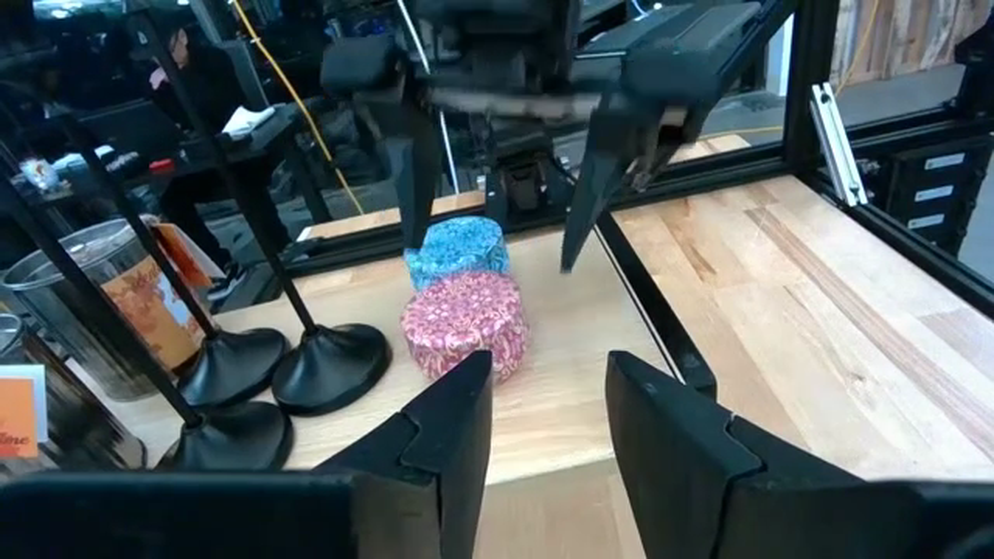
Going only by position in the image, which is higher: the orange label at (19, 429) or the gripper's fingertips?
The gripper's fingertips
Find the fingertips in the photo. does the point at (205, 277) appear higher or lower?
Higher
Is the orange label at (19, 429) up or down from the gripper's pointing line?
Down
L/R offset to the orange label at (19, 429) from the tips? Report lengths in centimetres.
Left 19.5 cm
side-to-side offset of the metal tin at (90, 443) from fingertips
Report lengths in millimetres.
Left 204 mm
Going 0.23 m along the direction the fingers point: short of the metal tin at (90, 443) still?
No
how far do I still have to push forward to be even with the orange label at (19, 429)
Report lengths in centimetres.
Around 6.3 cm
